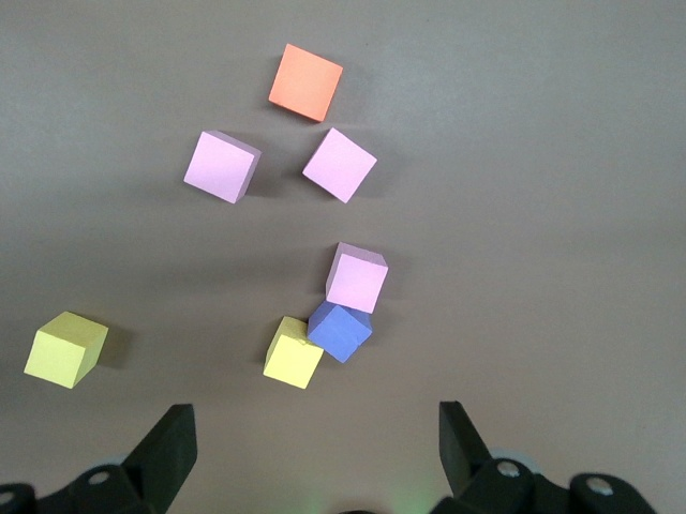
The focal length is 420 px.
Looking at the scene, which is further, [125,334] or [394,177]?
[125,334]

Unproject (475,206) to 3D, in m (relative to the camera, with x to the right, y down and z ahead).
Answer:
(0.168, -0.068, 0.537)

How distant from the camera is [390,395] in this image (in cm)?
61.3

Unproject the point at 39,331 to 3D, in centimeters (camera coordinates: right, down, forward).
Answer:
(-36.9, 8.8, 49.4)

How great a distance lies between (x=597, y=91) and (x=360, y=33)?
0.297 metres

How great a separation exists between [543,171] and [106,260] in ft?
1.889

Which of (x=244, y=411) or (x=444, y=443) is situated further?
(x=244, y=411)

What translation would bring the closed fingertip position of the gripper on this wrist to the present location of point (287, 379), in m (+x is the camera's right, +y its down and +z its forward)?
(-0.064, 0.096, 0.370)

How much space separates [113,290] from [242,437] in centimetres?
28.4

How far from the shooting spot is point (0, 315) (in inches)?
21.71

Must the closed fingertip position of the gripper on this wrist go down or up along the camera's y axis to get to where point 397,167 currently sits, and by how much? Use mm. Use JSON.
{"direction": "up", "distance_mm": 174}

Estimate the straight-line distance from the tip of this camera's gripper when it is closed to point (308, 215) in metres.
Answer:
0.386

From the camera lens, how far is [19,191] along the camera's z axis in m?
0.506

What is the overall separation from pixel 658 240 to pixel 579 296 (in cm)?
12.7

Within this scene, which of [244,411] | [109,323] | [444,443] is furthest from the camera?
[244,411]

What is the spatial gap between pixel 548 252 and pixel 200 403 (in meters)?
0.534

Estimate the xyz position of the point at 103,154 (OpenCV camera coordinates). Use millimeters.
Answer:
(-293, -126, 498)

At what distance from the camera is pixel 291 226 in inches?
21.03

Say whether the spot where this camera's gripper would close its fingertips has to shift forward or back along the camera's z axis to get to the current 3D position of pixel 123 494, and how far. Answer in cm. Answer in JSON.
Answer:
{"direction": "back", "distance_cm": 6.8}

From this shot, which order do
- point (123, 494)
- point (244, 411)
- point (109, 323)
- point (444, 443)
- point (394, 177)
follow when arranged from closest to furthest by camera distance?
point (123, 494) → point (444, 443) → point (394, 177) → point (109, 323) → point (244, 411)

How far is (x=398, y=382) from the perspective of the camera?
23.91 inches

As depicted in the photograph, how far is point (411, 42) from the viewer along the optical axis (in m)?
0.476

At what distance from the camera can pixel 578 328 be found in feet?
1.955

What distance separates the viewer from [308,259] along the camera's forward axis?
0.547m

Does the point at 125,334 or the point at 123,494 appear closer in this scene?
the point at 123,494

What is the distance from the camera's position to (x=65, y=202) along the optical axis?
1.681 feet

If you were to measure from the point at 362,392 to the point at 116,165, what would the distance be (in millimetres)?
449
